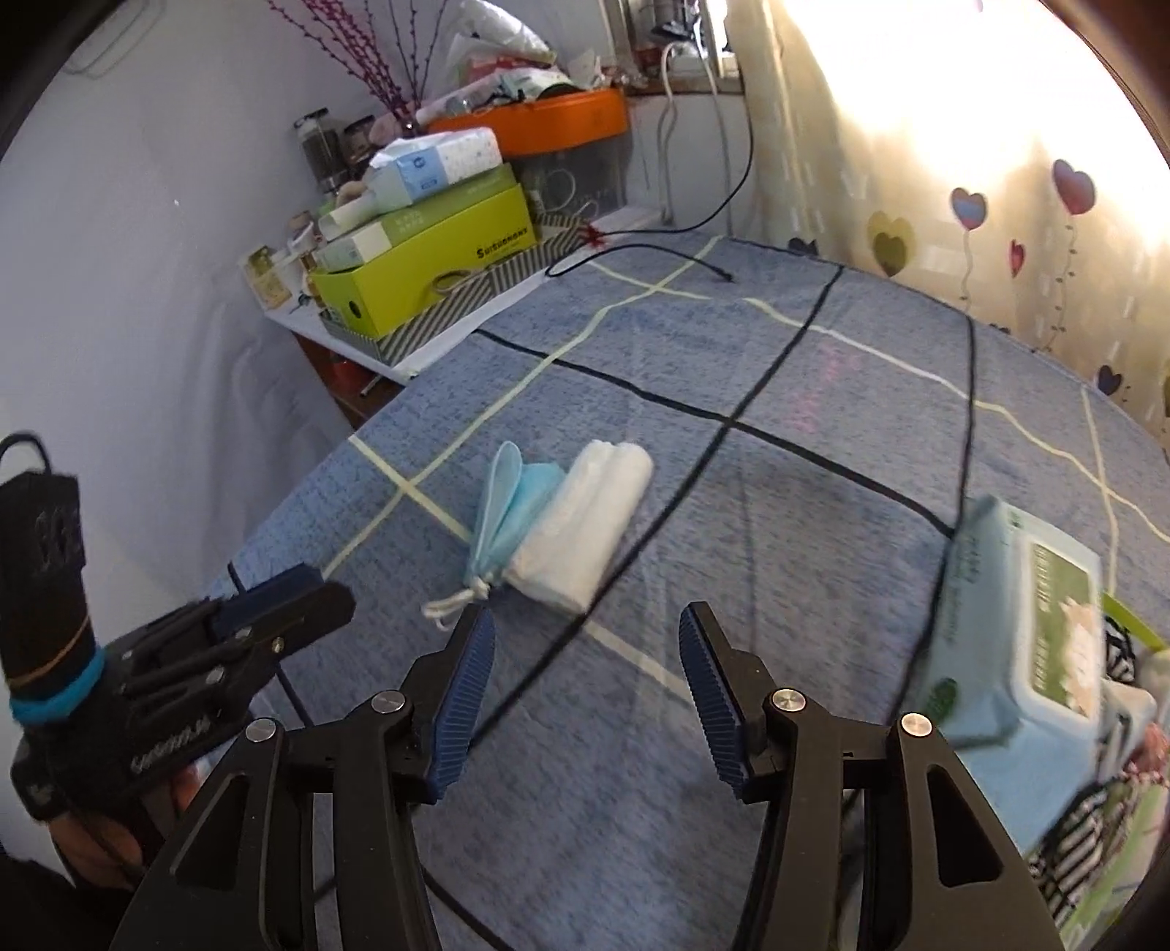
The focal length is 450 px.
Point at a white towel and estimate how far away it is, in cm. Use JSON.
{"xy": [558, 566], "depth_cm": 21.9}
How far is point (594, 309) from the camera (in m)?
0.40
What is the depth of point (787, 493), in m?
0.24
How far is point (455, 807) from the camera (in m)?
0.17
